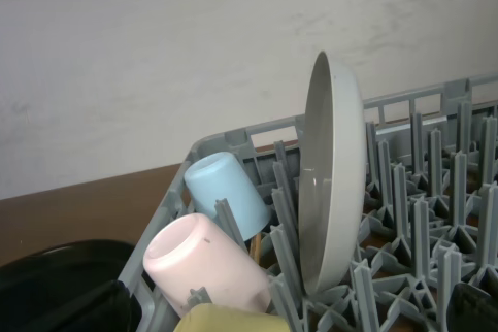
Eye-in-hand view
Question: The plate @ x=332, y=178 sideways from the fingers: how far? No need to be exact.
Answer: Right by 2 cm.

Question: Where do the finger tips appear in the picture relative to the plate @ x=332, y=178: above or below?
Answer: Below.

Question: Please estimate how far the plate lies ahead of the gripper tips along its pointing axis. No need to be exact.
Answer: 8 cm.

